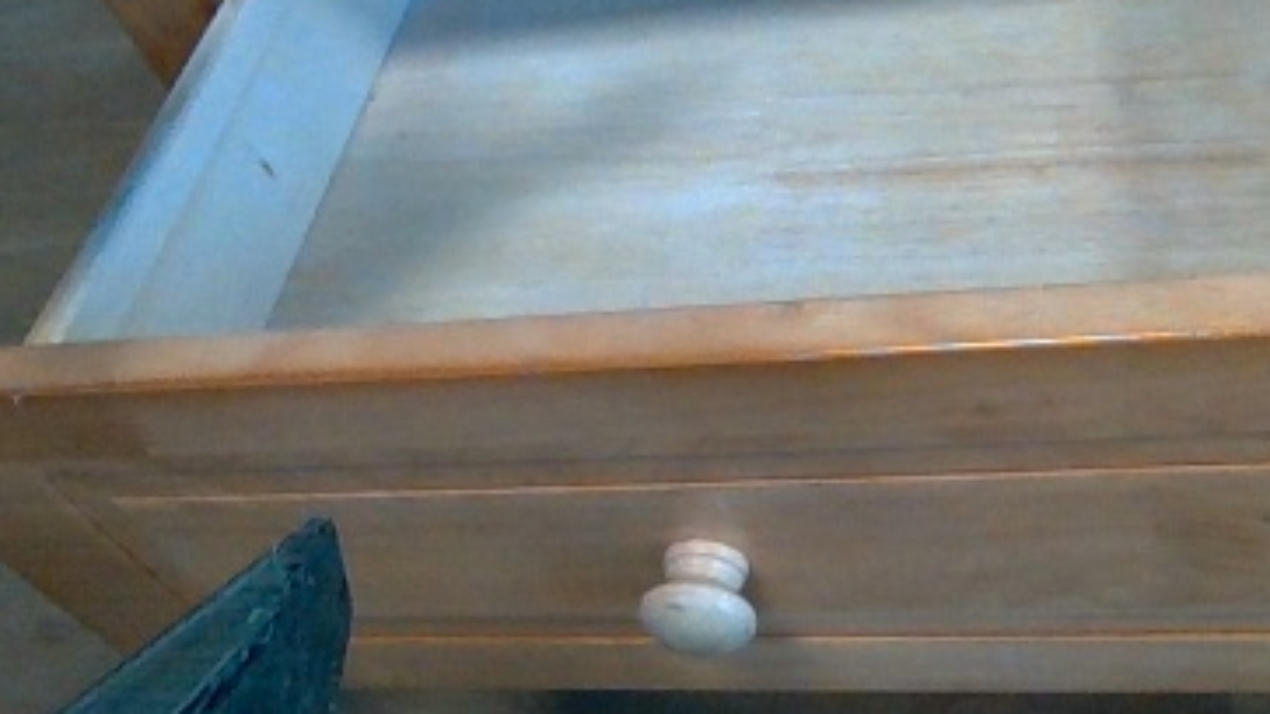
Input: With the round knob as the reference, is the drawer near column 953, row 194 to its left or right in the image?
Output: right
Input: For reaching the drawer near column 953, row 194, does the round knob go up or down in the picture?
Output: up
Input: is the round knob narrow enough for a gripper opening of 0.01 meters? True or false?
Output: false
